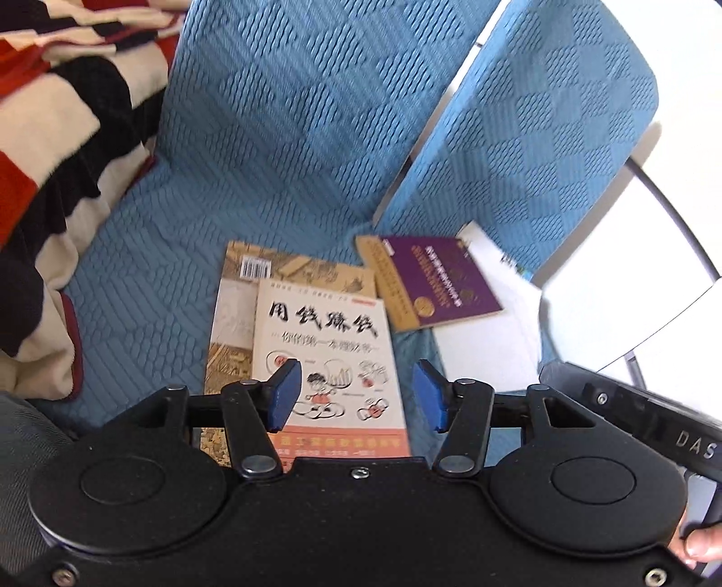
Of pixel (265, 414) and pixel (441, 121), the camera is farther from pixel (441, 121).
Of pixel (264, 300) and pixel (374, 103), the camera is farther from pixel (374, 103).
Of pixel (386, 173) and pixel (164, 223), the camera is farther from pixel (386, 173).
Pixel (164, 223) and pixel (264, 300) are 161mm apart.
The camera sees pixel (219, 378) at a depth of 275mm.
